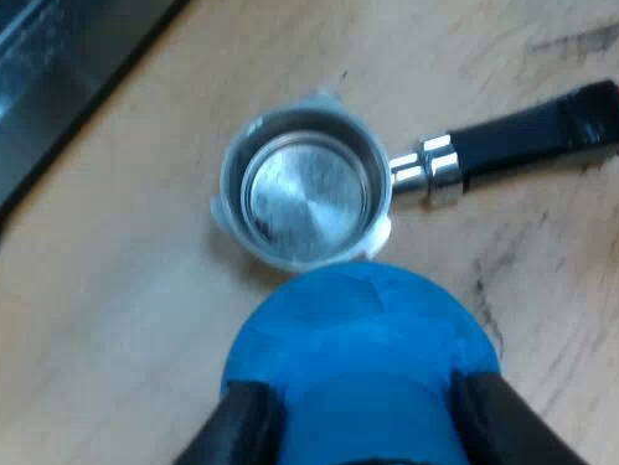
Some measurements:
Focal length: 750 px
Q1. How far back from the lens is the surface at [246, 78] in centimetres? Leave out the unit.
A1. 32.2

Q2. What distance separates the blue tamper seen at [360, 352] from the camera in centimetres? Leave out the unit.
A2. 11.7

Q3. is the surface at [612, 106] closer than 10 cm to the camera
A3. no

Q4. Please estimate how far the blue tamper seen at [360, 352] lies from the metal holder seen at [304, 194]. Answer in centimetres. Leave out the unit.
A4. 16.8

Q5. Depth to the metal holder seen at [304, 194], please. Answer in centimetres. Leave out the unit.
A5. 28.1

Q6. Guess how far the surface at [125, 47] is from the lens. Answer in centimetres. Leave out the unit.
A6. 29.2

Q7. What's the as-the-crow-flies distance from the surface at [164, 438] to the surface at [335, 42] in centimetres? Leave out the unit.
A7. 17.9

